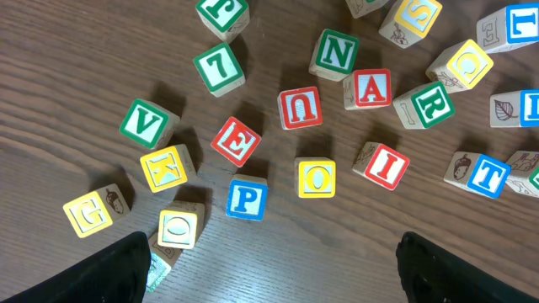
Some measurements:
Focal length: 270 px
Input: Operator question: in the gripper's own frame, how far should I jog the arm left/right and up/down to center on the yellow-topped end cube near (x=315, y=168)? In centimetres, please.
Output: 3.6 centimetres to the right; 3.6 centimetres down
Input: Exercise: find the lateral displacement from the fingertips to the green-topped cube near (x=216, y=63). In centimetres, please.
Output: 4.2 centimetres to the left
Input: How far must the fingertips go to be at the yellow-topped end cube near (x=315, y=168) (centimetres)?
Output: About 13.0 centimetres
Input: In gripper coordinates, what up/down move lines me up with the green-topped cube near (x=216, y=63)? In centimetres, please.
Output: 4.1 centimetres up
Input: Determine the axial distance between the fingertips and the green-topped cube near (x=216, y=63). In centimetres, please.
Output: About 14.7 centimetres
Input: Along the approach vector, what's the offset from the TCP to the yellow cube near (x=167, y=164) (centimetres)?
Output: About 11.6 centimetres
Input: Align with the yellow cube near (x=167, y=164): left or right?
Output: Left
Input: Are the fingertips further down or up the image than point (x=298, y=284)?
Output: Up
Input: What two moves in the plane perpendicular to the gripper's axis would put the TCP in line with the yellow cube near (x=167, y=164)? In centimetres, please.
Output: 8.1 centimetres to the left; 3.1 centimetres down
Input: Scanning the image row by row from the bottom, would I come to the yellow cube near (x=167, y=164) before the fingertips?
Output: No
